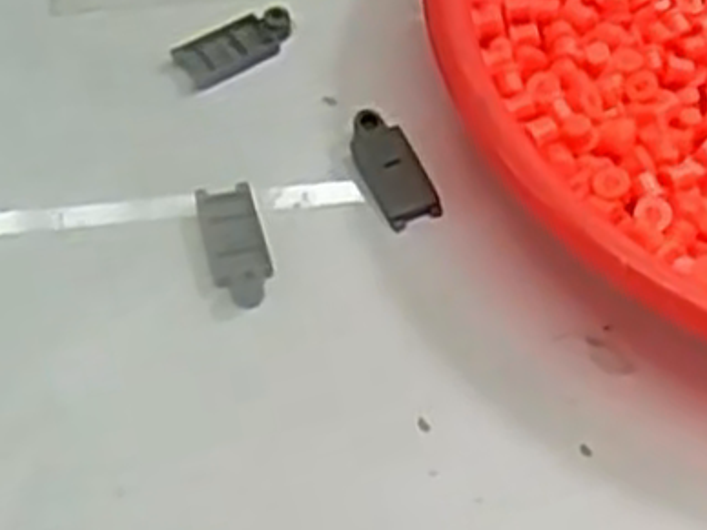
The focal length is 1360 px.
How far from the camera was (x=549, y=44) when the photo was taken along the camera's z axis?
1.209ft

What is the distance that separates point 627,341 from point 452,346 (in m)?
0.044

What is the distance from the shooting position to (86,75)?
1.277ft

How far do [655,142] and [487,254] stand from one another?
0.052 metres

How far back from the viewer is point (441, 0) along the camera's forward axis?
36.6 centimetres

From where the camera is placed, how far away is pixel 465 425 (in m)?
0.326

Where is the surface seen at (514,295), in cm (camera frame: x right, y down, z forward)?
(4.1, 0.8, 34.9)

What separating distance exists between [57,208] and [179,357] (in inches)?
2.21

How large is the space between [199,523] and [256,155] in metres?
0.107

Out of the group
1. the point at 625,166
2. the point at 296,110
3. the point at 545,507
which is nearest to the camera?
the point at 545,507

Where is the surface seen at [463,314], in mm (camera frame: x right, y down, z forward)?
(28, 12, 345)

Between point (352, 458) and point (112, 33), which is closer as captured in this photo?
point (352, 458)

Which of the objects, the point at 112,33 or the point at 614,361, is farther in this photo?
the point at 112,33

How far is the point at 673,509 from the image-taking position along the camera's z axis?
1.036ft

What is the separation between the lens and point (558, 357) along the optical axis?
0.339 m

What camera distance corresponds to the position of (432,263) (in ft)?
1.161

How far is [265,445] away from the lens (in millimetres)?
324

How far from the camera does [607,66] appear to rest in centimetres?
36.8

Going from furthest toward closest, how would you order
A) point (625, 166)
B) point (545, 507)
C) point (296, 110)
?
point (296, 110) > point (625, 166) > point (545, 507)

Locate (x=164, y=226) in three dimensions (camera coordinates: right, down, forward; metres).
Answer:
(-0.049, -0.010, 0.356)

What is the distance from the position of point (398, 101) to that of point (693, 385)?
115mm

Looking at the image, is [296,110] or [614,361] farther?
[296,110]

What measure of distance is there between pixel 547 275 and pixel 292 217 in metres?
0.068
